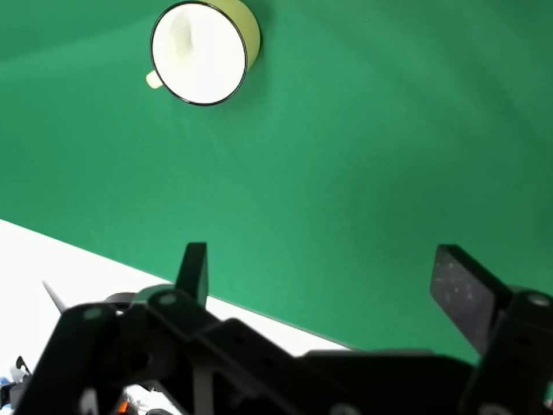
Q: I want to know how far pixel (264, 54) is from the camera.
A) 13.2 inches B) 37.1 inches C) 18.7 inches D) 26.3 inches
A: C
Q: I want to know how far pixel (440, 100) is from the camera.
A) 18.5 inches B) 31.7 inches
A: A
Q: I want to know how far pixel (524, 202) is from the camera.
A) 10.4 inches B) 20.3 inches
A: B
Q: I want to know how far pixel (251, 202) is from the camera.
A) 23.0 inches B) 33.8 inches
A: A
Q: I want to know how far pixel (526, 202) is from the camera.
A) 2.2 inches B) 9.7 inches C) 20.3 inches D) 4.6 inches
A: C
Q: I want to know how far pixel (283, 172) is from the camera.
A) 21.7 inches B) 33.7 inches
A: A
Q: Compute the depth of pixel (143, 266) in camera coordinates.
A) 276.0 inches B) 127.6 inches C) 27.3 inches D) 59.0 inches
A: C
Q: Measure the straight-line distance from pixel (251, 202) to pixel (143, 266).
A) 9.5 inches B) 5.3 inches
A: A
